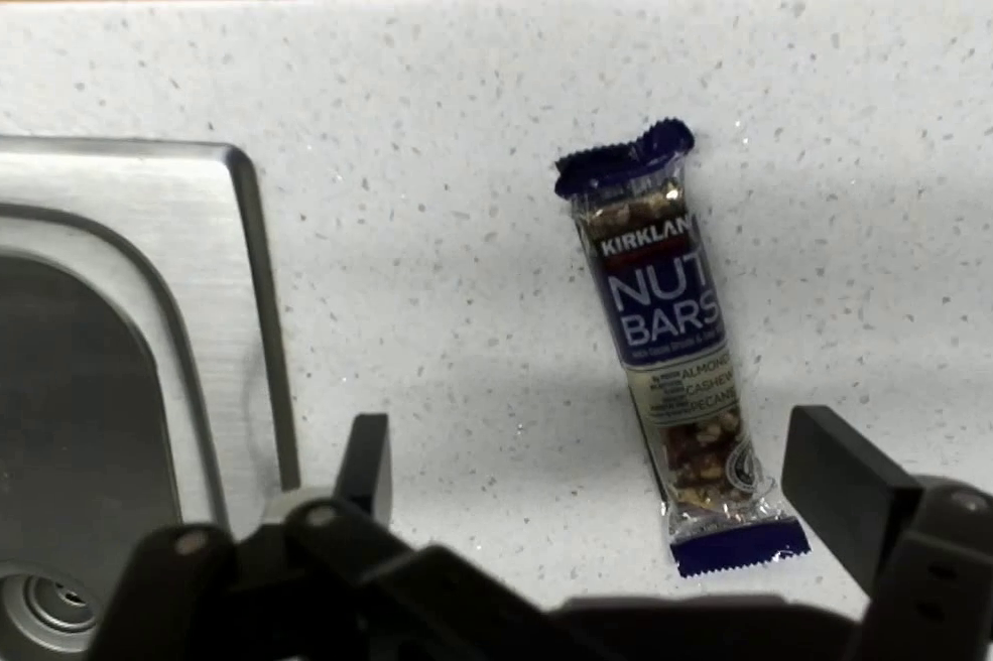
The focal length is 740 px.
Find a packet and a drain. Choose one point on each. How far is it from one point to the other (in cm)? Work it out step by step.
Packet: pixel (731, 522), depth ≈ 26.3 cm
Drain: pixel (19, 613), depth ≈ 51.1 cm
Offset across the image ≈ 41.6 cm
Depth offset = 51.1 − 26.3 = 24.8 cm
Distance = √(offset across the image² + depth offset²) = √(41.6² + 24.8²) = 48.4 cm
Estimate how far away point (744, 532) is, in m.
0.26
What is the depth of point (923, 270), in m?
0.24
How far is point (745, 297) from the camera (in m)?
0.25
